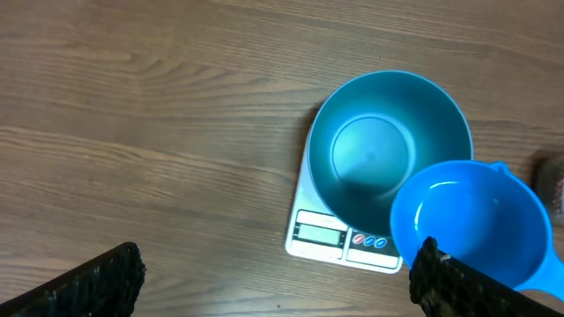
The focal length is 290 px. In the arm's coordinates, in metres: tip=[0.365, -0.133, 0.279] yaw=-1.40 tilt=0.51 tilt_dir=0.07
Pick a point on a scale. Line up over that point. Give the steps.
Scale: pixel (322, 240)
Spot straight below the gripper: (269, 195)
Error right in the picture ~ 0.068 m
Error up in the picture ~ -0.055 m
Picture right, in the arm's axes = (cos(yaw), sin(yaw)) = (cos(-1.40), sin(-1.40)) = (0.170, -0.985)
Picture up, in the arm's axes = (-sin(yaw), cos(yaw)) = (0.985, 0.170)
Move = error right * picture right + error up * picture up = 0.068 * (0.170, -0.985) + (-0.055) * (0.985, 0.170) = (-0.043, -0.076) m
Goal = tip + move = (0.365, -0.133) + (-0.043, -0.076) = (0.322, -0.209) m
Length of the move = sqrt((-0.043)**2 + (-0.076)**2) = 0.087 m
Lined up before moving (within 0.02 m)? 0.087 >= 0.02, so no
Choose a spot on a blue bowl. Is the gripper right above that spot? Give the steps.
Blue bowl: pixel (390, 129)
Spot straight below the gripper: (269, 195)
Error right in the picture ~ 0.144 m
Error up in the picture ~ 0.085 m
Picture right, in the arm's axes = (cos(yaw), sin(yaw)) = (cos(-1.40), sin(-1.40)) = (0.170, -0.985)
Picture up, in the arm's axes = (-sin(yaw), cos(yaw)) = (0.985, 0.170)
Move = error right * picture right + error up * picture up = 0.144 * (0.170, -0.985) + 0.085 * (0.985, 0.170) = (0.108, -0.127) m
Goal = tip + move = (0.365, -0.133) + (0.108, -0.127) = (0.473, -0.260) m
Length of the move = sqrt(0.108**2 + (-0.127)**2) = 0.167 m
Lined up (within 0.02 m)? 0.167 >= 0.02, so no
